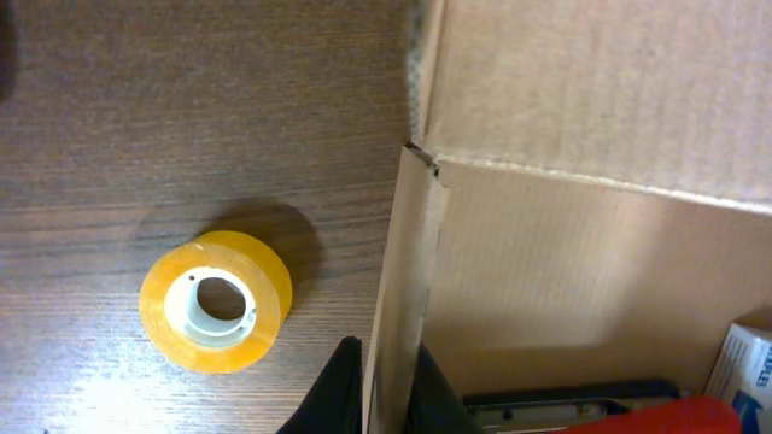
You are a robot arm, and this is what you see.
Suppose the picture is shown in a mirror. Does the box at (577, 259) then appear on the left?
yes
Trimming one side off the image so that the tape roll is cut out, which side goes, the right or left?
left
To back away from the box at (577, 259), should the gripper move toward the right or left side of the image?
left
